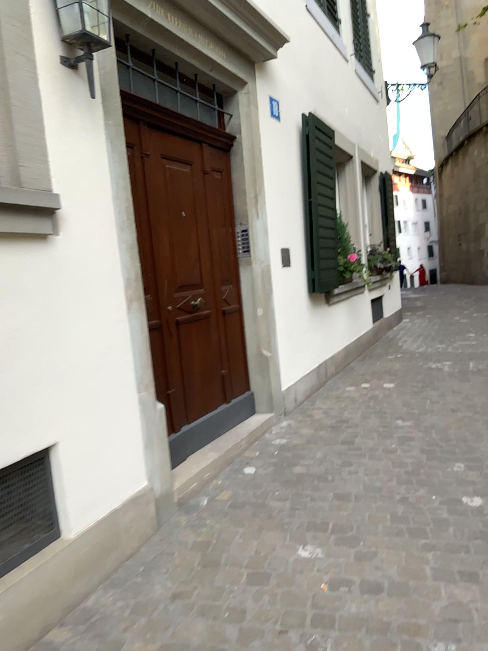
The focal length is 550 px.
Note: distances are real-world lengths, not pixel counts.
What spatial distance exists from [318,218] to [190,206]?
71.1 inches

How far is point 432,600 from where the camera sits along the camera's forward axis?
1.89 metres

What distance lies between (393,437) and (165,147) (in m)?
2.25

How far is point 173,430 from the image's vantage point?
2.97 meters

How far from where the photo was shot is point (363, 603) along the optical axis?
189 cm

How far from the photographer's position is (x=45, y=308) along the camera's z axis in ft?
6.51

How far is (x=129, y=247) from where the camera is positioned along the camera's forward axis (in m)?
2.49

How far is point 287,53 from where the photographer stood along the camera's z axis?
4391mm

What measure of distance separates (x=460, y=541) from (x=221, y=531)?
3.31ft

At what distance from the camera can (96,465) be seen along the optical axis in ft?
7.16

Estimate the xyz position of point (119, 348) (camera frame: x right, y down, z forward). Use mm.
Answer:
(-543, 132, 2400)

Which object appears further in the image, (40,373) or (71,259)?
(71,259)

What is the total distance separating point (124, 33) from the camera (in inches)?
105

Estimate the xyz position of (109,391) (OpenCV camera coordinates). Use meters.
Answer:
(-0.56, 0.31, 2.31)

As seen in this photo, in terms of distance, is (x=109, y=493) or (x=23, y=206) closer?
(x=23, y=206)

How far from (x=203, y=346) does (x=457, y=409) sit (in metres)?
1.96

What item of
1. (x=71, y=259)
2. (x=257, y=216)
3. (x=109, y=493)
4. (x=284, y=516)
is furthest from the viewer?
(x=257, y=216)

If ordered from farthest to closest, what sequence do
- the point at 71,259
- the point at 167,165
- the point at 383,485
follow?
the point at 167,165, the point at 383,485, the point at 71,259

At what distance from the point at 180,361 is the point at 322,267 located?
2141 mm

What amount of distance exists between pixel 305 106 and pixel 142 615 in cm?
420

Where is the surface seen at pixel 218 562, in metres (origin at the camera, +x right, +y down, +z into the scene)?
(-0.10, 0.98, 2.20)

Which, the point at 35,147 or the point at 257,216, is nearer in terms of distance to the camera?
the point at 35,147

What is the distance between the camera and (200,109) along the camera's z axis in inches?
138
